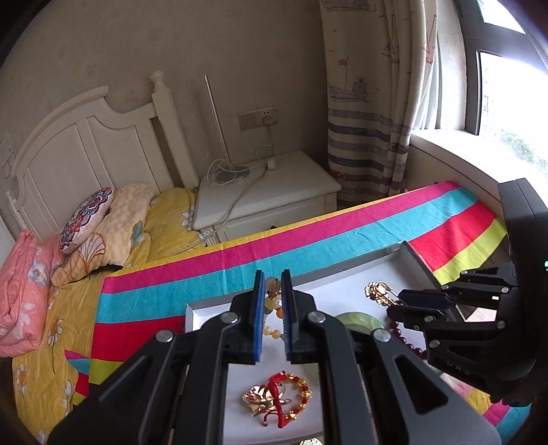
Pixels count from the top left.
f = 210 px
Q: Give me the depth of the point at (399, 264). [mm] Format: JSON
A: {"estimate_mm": 243}
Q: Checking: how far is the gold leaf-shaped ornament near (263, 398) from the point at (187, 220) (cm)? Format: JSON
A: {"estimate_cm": 66.9}
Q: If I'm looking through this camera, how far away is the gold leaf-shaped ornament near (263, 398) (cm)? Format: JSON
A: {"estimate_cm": 14.0}
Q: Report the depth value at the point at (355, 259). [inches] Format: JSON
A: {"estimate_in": 9.4}
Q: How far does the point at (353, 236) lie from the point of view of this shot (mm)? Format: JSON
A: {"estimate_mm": 308}
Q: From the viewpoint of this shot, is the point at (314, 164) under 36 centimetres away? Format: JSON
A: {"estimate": false}
